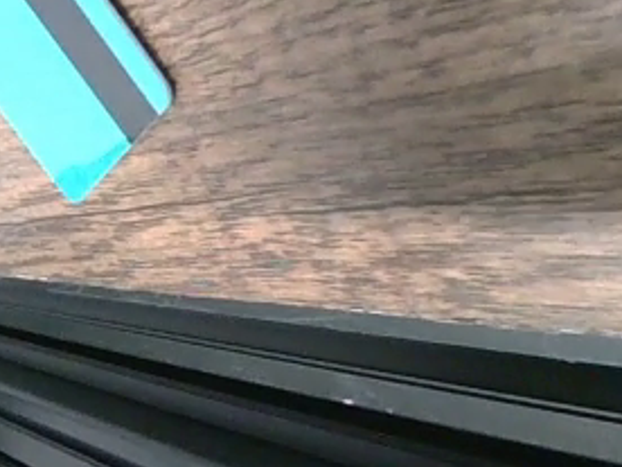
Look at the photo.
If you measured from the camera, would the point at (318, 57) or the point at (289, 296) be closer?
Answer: The point at (318, 57)
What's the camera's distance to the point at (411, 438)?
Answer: 16.0 cm
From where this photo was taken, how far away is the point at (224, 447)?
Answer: 19.0 cm
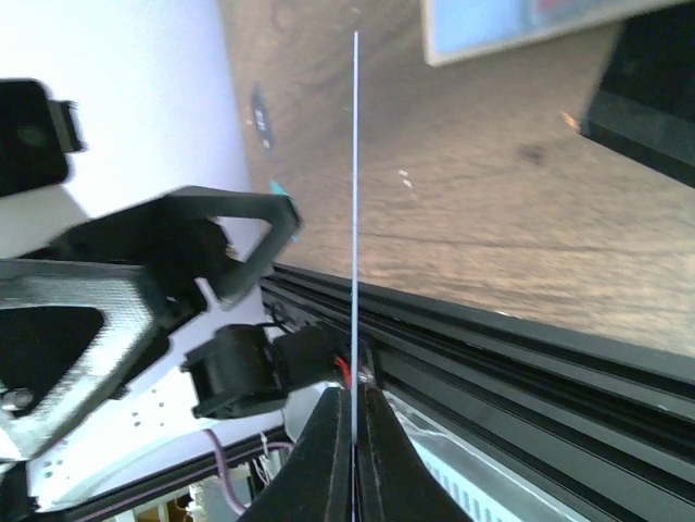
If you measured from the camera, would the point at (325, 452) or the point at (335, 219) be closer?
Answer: The point at (325, 452)
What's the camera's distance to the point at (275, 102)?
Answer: 50.4 cm
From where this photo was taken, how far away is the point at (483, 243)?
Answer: 25.0 cm
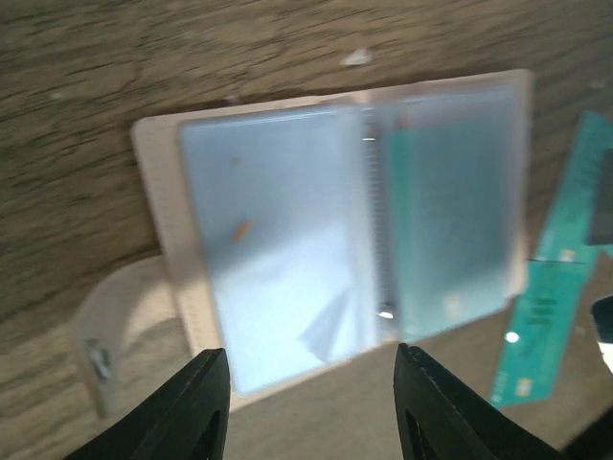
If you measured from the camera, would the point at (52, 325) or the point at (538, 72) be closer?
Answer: The point at (52, 325)
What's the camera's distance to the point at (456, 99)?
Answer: 14.5 cm
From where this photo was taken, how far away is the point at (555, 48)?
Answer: 17.1 cm
